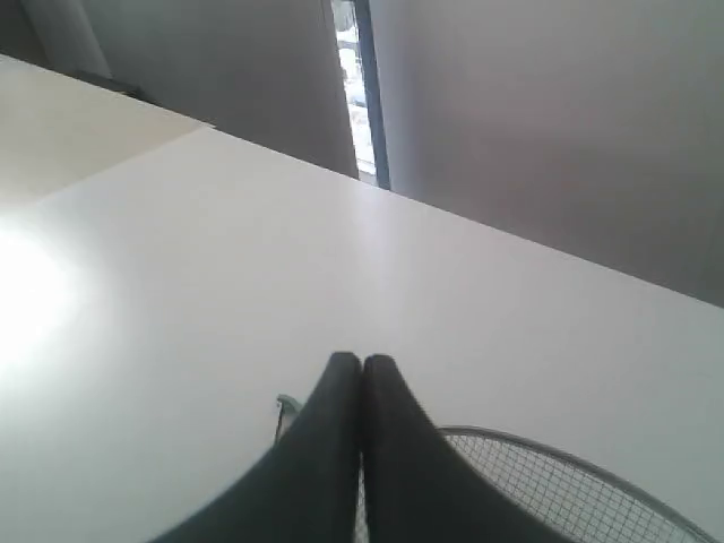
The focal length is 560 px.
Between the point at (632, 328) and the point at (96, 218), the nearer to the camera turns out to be the point at (632, 328).
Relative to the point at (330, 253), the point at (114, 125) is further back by 0.568 m.
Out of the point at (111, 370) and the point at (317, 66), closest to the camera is the point at (111, 370).
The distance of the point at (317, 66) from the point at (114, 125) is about 0.582 m.
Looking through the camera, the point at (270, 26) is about 1.041 m away.
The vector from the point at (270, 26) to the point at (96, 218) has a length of 0.466 m.
